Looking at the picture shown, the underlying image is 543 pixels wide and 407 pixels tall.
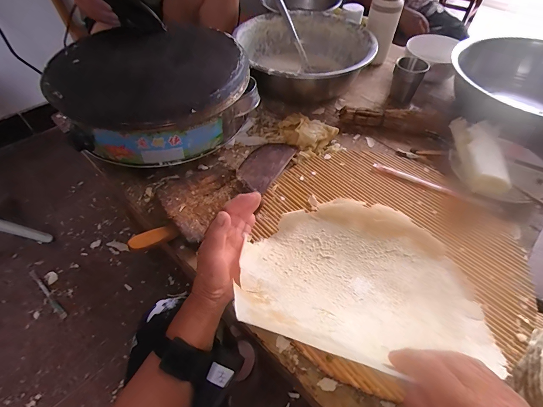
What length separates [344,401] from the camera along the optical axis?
350mm

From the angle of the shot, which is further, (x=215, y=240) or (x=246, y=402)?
(x=246, y=402)

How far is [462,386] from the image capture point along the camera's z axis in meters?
0.21

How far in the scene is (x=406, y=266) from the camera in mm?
446

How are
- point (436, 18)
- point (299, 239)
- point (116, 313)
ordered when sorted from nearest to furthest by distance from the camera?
point (299, 239), point (116, 313), point (436, 18)

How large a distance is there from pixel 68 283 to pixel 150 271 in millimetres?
263

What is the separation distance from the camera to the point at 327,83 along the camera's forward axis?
0.73 metres

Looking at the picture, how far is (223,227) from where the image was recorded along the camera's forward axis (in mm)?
342

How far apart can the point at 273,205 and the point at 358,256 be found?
169mm

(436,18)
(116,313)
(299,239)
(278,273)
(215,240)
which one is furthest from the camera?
(436,18)

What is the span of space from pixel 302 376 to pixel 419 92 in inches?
30.23

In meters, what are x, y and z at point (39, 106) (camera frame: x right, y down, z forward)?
(-1.146, -0.482, 1.458)

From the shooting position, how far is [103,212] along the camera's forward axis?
116.3 cm

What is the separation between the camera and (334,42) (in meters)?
0.87

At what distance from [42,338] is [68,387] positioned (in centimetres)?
17.3

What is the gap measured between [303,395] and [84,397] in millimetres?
566

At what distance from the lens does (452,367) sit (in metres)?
0.22

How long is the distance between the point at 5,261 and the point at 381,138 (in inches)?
51.22

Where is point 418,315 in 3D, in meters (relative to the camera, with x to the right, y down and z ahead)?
(0.196, 0.150, 0.394)

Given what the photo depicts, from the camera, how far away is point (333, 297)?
393mm

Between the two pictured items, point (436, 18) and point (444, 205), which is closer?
point (444, 205)

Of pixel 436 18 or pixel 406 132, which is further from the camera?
pixel 436 18

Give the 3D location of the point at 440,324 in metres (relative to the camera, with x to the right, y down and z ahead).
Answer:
(0.221, 0.158, 0.386)
